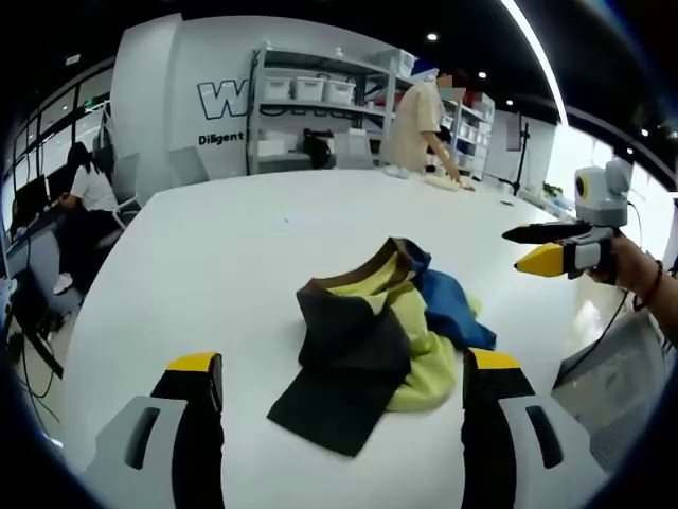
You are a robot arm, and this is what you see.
How much distance separates the camera from the white table at [244, 244] in mm? Leave out the unit.
407
Distance of the spot at pixel [201, 297] relative to the white table at [244, 244] in mm? Leave out the unit.
157
Depth of the crumpled garment at [384, 337] from the viewer in mm? Leave out the unit.
214
Where along the depth axis is the person at [424, 122], counting from the camera in mm? Leave out the unit.
1198
Depth estimate for the spot at pixel [280, 199], please. I need it in mm. Leave out the unit.
643
What depth would a depth sensor at the camera report for the spot at pixel [395, 133] in mm? Leave out the unit.
1407
distance camera the spot at pixel [351, 246]
I need it in mm. Leave out the unit.
435
